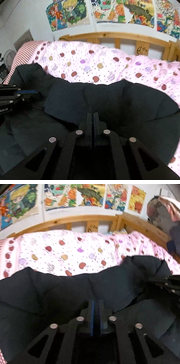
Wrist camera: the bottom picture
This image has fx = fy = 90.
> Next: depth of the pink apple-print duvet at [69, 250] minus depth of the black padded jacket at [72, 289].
10.0 centimeters.
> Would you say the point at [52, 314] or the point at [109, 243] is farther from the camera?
The point at [109, 243].
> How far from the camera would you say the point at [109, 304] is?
14.0 centimeters.
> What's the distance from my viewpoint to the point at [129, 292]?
17.0 centimeters.
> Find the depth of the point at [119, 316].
12.1 centimeters.
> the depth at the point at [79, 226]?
70.1 centimeters.
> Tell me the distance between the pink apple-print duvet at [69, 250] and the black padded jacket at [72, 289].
14.2 centimeters.
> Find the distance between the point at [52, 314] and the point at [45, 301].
2.5 centimeters.
